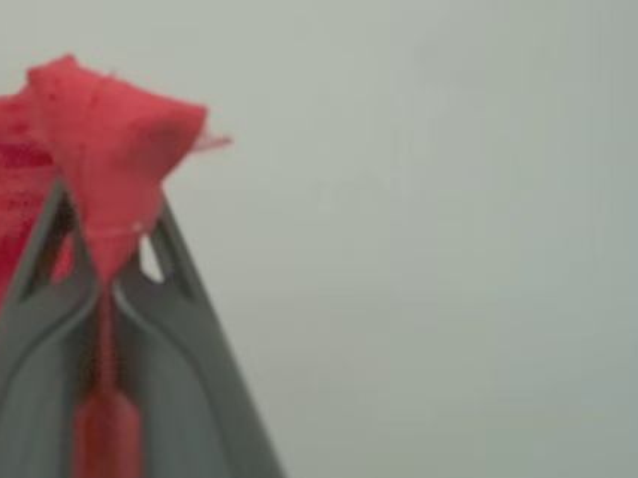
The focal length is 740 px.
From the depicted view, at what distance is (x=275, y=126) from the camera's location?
492 mm

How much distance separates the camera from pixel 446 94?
0.481m

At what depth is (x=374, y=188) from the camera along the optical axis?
50.1 centimetres

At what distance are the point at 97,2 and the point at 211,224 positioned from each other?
0.570 ft

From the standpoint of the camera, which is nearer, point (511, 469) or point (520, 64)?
point (520, 64)

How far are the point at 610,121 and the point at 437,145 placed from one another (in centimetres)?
9.4

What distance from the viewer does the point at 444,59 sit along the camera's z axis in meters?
0.476

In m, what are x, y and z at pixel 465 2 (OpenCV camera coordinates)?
(0.086, -0.143, 0.466)

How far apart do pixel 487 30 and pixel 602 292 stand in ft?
0.564

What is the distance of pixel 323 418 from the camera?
21.52 inches

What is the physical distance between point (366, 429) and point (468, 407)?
6.7 centimetres

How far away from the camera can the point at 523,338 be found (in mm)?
520

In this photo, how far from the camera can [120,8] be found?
0.473 metres

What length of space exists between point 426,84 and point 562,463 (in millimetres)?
257

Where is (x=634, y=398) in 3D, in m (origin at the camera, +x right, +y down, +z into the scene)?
(0.183, 0.093, 0.526)

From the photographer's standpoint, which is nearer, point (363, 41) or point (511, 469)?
point (363, 41)

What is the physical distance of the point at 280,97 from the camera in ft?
1.596

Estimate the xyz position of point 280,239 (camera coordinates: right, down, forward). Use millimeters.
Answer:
(-27, 0, 513)

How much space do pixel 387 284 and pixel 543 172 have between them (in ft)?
0.378

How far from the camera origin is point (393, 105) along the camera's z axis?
0.484m
